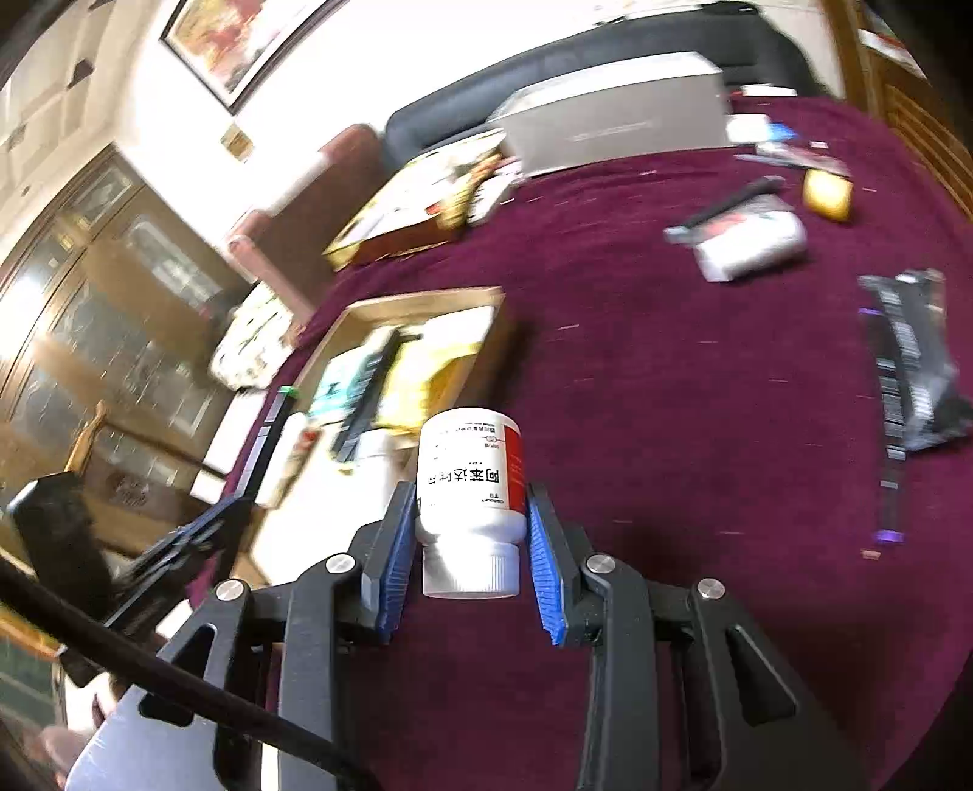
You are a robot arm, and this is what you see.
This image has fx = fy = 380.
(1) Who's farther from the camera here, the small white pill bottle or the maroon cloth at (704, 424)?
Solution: maroon cloth
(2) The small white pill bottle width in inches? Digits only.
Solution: 1.2
